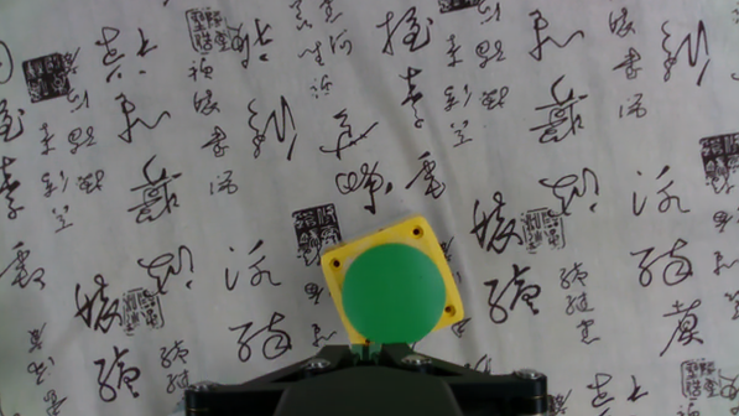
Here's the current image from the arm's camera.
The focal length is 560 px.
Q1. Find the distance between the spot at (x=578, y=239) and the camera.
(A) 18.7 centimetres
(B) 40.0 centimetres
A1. (B) 40.0 centimetres

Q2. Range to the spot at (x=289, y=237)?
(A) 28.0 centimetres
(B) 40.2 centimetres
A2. (B) 40.2 centimetres

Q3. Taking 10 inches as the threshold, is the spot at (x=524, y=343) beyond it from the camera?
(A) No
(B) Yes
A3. (B) Yes

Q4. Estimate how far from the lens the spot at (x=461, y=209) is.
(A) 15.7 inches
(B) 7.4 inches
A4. (A) 15.7 inches

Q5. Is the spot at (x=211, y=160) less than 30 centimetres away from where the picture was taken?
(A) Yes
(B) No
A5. (B) No

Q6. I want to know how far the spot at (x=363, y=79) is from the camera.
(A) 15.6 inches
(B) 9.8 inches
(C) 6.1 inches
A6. (A) 15.6 inches

